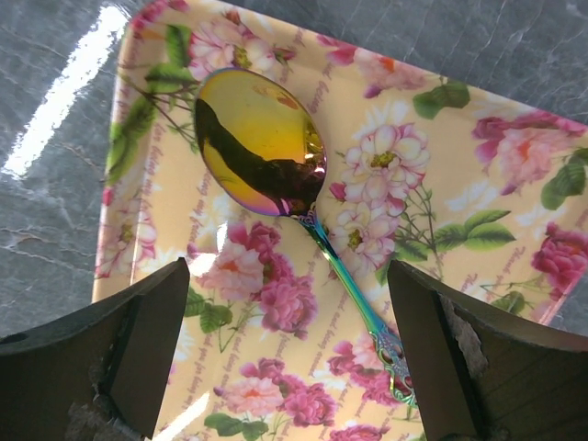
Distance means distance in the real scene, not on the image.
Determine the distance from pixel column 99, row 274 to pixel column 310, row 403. 134 millimeters
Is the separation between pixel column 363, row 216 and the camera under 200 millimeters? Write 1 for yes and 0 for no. 1
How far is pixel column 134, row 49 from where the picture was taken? 120 millimeters
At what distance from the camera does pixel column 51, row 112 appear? 141 millimeters
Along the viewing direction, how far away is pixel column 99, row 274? 151 millimeters
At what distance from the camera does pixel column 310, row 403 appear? 205 millimeters
